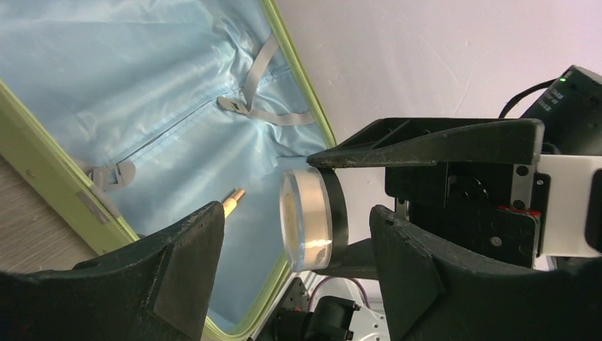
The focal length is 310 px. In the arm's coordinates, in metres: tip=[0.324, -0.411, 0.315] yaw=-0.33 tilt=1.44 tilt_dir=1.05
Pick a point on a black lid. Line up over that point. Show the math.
Black lid: at (338, 217)
Spot straight below the gripper: (59, 265)
Error right in the image ≈ 0.025 m
Error up in the image ≈ 0.001 m
Image right, in the arm's axes = (cos(yaw), sin(yaw)) = (cos(-0.33), sin(-0.33)) = (0.946, -0.324)
Image up, in the arm's axes = (-sin(yaw), cos(yaw)) = (0.324, 0.946)
Move = error right * image right + error up * image up = 0.025 * (0.946, -0.324) + 0.001 * (0.324, 0.946) = (0.024, -0.007) m
Target = tip + move = (0.324, -0.411) + (0.024, -0.007) = (0.348, -0.418) m
Distance to move = sqrt(0.024^2 + (-0.007)^2) = 0.025 m
Lined up before the move (within 0.02 m)? 0.025 >= 0.02, so no
